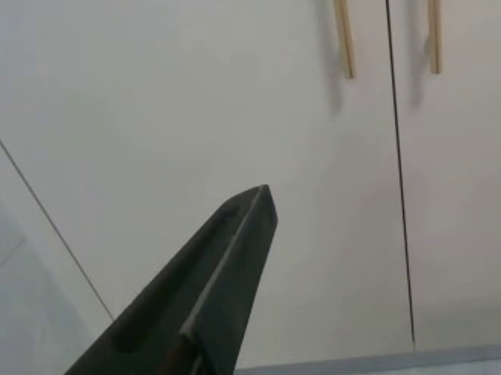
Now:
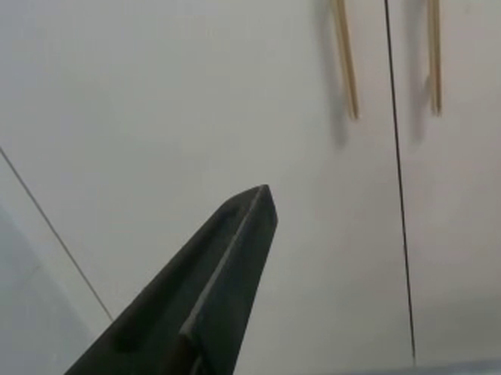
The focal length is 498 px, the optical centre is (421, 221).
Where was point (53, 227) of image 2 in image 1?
[38, 201]
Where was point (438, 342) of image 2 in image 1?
[438, 326]
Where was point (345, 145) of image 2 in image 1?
[342, 114]
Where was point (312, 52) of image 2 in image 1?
[307, 11]
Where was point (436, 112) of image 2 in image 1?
[435, 72]
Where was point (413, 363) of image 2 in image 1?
[413, 348]
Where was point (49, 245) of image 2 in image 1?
[34, 221]
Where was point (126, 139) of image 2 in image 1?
[113, 106]
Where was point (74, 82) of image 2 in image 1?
[58, 43]
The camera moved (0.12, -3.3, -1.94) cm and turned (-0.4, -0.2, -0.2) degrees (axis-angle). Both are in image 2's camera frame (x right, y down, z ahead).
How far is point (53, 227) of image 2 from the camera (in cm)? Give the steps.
In image 1: (38, 201)
Lens distortion: small
Without the rotation = (38, 201) rotated by (0.4, 0.2, 0.2) degrees = (41, 196)
Disparity in y = 196 - 227 = -31 px
Pixels from centre = 196 - 221 = -25 px
Depth = (focal length · move down - pixels from centre · move ahead) / disparity = (498 · (-3.3) - (-25) · (-1.94)) / (-31) = (-1643.4 - 48.5) / (-31) = -1691.9 / (-31) = 54.6 cm
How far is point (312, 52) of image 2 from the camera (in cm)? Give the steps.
In image 1: (307, 11)
Lens distortion: small
Without the rotation = (307, 11) rotated by (0.4, 0.2, 0.2) degrees = (309, 7)
Disparity in y = 7 - 52 = -45 px
Pixels from centre = 7 - 221 = -214 px
Depth = (focal length · move down - pixels from centre · move ahead) / disparity = (498 · (-3.3) - (-214) · (-1.94)) / (-45) = (-1643.4 - 415.16) / (-45) = -2058.56 / (-45) = 45.7 cm
